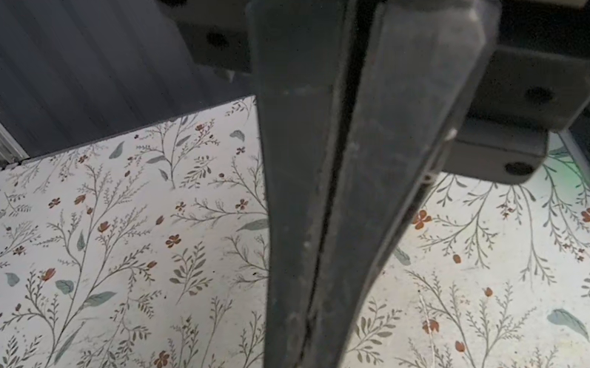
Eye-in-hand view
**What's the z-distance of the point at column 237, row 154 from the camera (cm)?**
Approximately 57.9 cm

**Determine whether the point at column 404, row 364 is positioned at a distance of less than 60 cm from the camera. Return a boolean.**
True

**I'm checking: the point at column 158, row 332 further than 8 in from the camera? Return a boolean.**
True

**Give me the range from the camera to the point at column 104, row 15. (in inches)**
Approximately 25.8 in

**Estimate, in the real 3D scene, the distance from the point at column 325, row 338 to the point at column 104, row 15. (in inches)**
Approximately 26.0 in

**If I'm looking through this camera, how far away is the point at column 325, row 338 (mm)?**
Approximately 90 mm

